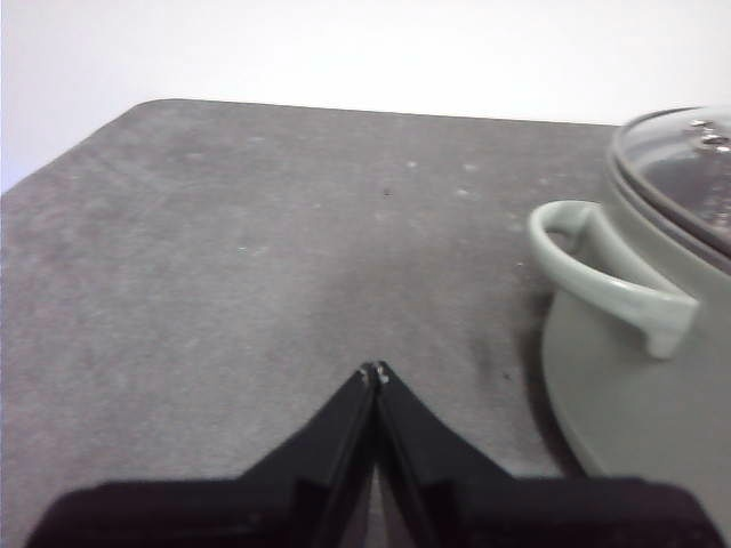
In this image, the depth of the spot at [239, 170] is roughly 532 mm.
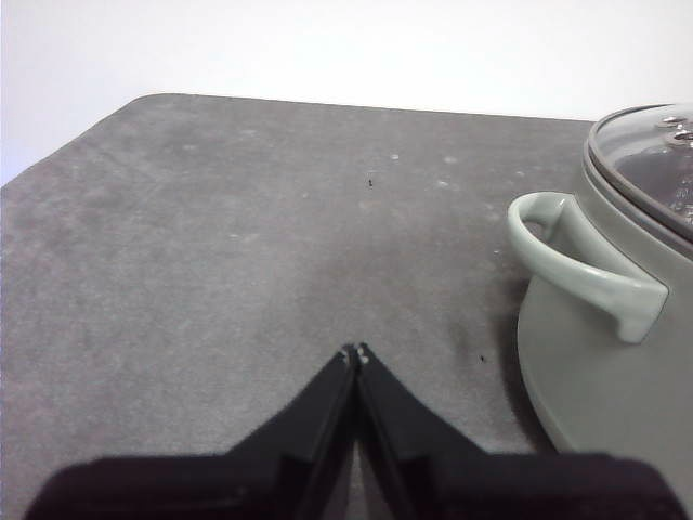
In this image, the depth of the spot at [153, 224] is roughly 409 mm.
